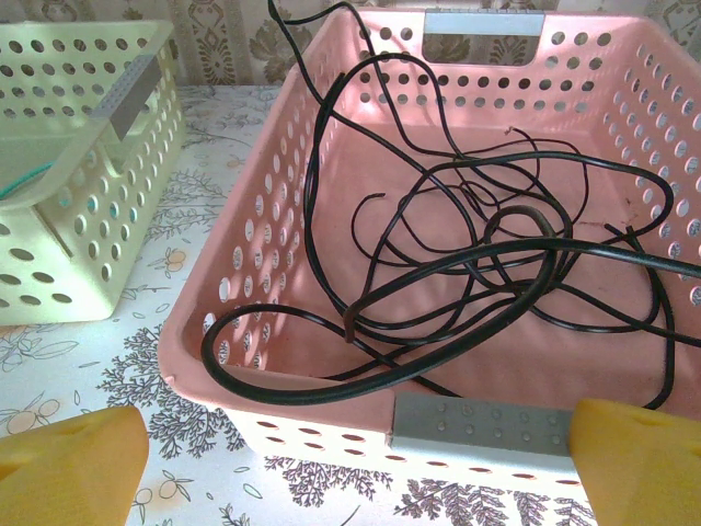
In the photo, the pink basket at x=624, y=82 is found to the right of the gripper.
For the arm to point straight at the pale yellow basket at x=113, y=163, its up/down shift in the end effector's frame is 2.6cm up.
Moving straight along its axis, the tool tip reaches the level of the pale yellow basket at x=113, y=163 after 15.0cm.
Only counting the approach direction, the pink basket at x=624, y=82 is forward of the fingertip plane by 23.6cm.
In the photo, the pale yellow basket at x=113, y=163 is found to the left of the gripper.
